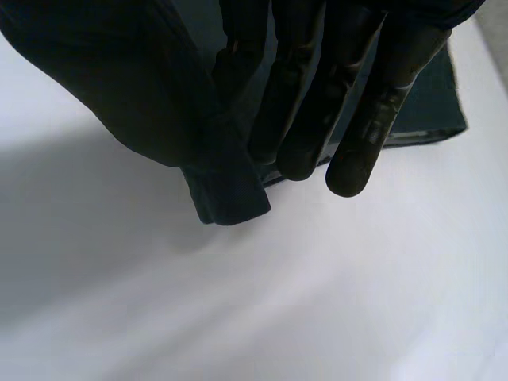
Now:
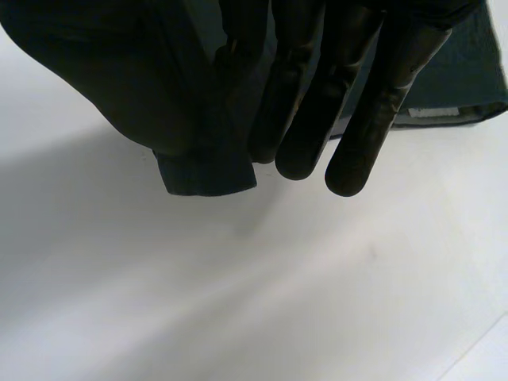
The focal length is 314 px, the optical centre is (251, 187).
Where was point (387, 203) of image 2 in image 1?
[293, 338]
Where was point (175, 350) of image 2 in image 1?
out of view
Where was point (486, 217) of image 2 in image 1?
[413, 328]
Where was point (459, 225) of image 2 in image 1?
[383, 346]
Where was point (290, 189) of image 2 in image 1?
[152, 348]
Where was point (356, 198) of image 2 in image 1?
[251, 340]
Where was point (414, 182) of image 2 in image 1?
[328, 302]
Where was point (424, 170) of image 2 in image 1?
[340, 283]
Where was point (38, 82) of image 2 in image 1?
out of view
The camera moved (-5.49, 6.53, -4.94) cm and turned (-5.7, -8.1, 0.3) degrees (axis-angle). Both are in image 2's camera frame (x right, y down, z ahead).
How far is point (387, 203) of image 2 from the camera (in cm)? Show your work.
Match in image 1: (293, 338)
Lens distortion: small
Corrected for the turn = (293, 338) rotated by (5.7, 8.1, -0.3) degrees = (337, 305)
Shift in y = 305 - 203 = 102 px
Pixels from centre = 305 - 187 = 118 px
Depth = (focal length · move down - pixels from centre · move ahead) / shift = (314 · 6.53 - 118 · (-4.94)) / 102 = (2050.42 - (-582.92)) / 102 = 2633.34 / 102 = 25.8 cm
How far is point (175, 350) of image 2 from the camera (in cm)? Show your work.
Match in image 1: out of view, so can't triangulate
Depth by eye ≈ 18.2 cm
